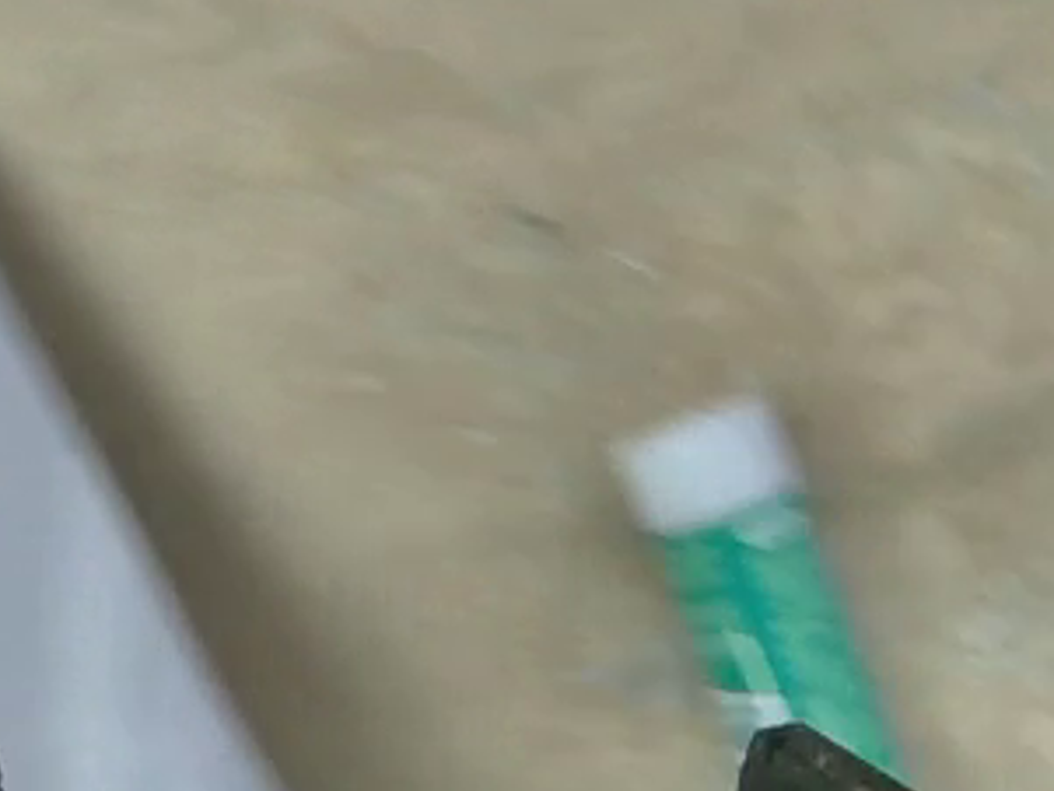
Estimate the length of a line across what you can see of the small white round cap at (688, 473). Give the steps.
True size ≈ 2.0 cm
Edges: (629, 497), (782, 436)
Size in the image = √((782 - 629)² + (497 - 436)²) = 165 px
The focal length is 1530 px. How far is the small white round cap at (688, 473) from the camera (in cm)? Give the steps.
Depth = focal length × true size / size in the image = 1530 × 2.0 / 165 = 18.5 cm
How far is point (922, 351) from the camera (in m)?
0.198
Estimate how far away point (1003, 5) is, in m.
0.190
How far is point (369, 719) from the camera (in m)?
0.215
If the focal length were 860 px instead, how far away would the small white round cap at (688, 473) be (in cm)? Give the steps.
Depth = focal length × true size / size in the image = 860 × 2.0 / 165 = 10.4 cm
